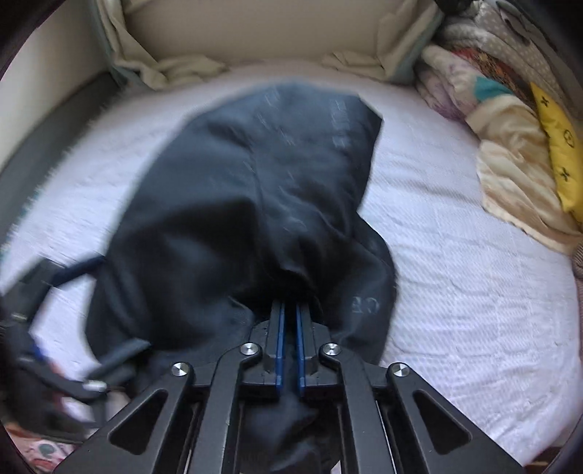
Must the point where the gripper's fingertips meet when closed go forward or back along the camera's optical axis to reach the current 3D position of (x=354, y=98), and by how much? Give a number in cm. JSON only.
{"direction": "forward", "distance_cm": 3.4}

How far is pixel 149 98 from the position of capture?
59.7 centimetres

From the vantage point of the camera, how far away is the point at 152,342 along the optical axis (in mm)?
117

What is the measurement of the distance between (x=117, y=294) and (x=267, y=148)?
147 mm

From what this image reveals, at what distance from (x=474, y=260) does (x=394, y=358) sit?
6.78 inches

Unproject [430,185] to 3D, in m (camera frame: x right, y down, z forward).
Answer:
(0.218, -0.099, 0.285)

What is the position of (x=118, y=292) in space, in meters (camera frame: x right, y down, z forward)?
(-0.116, 0.029, 0.121)

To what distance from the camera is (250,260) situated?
5.06 inches

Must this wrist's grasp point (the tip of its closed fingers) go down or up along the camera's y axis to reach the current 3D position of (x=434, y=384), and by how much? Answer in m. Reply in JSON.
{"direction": "down", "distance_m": 0.099}

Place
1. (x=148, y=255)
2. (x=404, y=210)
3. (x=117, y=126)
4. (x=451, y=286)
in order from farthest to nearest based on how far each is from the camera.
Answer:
(x=117, y=126), (x=404, y=210), (x=451, y=286), (x=148, y=255)

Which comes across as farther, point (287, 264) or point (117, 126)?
point (117, 126)

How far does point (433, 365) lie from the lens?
0.563 ft

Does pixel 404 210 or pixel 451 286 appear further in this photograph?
pixel 404 210

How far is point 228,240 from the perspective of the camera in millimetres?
130

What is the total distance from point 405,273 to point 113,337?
27.2cm

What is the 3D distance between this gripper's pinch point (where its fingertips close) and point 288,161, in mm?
95

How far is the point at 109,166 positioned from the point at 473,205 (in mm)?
781

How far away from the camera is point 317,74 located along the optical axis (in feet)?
1.76

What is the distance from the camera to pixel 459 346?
0.570 ft

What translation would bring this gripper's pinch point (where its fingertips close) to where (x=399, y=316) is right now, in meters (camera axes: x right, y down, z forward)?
(0.111, 0.030, 0.072)

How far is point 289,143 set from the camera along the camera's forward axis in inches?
5.75

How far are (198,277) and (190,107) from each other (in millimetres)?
586

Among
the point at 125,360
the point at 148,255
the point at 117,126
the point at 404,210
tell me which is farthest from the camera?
the point at 117,126

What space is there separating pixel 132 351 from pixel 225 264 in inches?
3.19

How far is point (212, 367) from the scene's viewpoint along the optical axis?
0.07 meters

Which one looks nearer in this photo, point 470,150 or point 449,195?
point 449,195

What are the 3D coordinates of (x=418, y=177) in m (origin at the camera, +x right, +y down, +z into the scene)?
(0.201, -0.112, 0.293)
